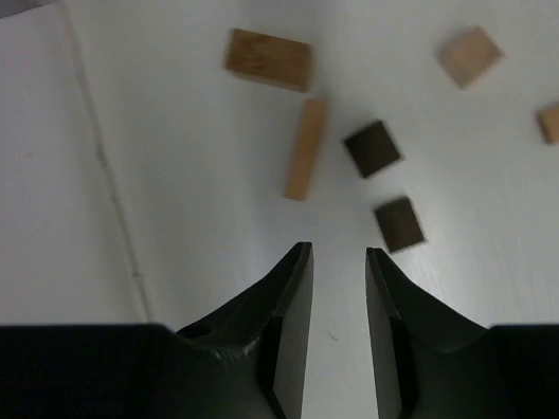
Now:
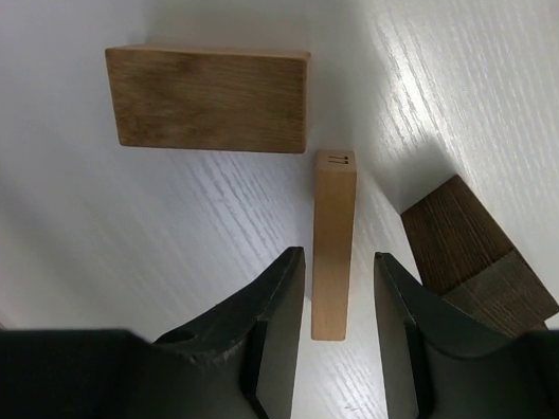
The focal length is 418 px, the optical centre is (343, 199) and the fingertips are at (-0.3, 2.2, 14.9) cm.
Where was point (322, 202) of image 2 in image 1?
[304, 125]
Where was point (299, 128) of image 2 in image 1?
[303, 73]
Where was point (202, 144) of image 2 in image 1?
[259, 72]
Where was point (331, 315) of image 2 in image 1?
[297, 183]
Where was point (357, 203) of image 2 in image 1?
[322, 127]
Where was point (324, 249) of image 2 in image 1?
[300, 148]
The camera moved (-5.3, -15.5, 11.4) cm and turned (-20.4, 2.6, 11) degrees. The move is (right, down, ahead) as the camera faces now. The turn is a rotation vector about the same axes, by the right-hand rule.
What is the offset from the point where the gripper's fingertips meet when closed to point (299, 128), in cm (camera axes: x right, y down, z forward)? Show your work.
Same point in image 1: (303, 73)
Lens distortion: small
With the camera's turn undone = (303, 73) rotated by (20.4, -2.6, -11) degrees = (229, -103)
Parallax in y = -103 - 128 = -231 px
Pixels from centre = -103 - 199 = -302 px
Depth = (focal length × move down - pixels from centre × move ahead) / parallax = (418 × (-15.5) - (-302) × 11.4) / (-231) = (-6479 - (-3442.8)) / (-231) = -3036.2 / (-231) = 13.1 cm
Right of the camera = (x - centre x) × depth / focal length = (299 - 343) × 13.1 / 418 = -1.4 cm
Down from the camera = (y - centre y) × depth / focal length = (128 - 199) × 13.1 / 418 = -2.2 cm
From the fingertips = (right, down, depth) - fingertips = (-1.4, -2.2, 13.1) - (-0.3, 2.2, 14.9) = (-1.1, -4.4, -1.8) cm
Between the fingers? no
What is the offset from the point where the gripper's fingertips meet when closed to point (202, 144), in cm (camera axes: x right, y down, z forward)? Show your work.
Same point in image 1: (259, 72)
Lens distortion: small
With the camera's turn undone = (259, 72) rotated by (20.4, -2.6, -11) degrees = (177, -95)
Parallax in y = -95 - 144 = -239 px
Pixels from centre = -95 - 199 = -294 px
Depth = (focal length × move down - pixels from centre × move ahead) / parallax = (418 × (-15.5) - (-294) × 11.4) / (-239) = (-6479 - (-3351.6)) / (-239) = -3127.4 / (-239) = 13.1 cm
Right of the camera = (x - centre x) × depth / focal length = (202 - 343) × 13.1 / 418 = -4.4 cm
Down from the camera = (y - centre y) × depth / focal length = (144 - 199) × 13.1 / 418 = -1.7 cm
From the fingertips = (right, down, depth) - fingertips = (-4.4, -1.7, 13.1) - (-0.3, 2.2, 14.9) = (-4.1, -3.9, -1.8) cm
Between the fingers? no
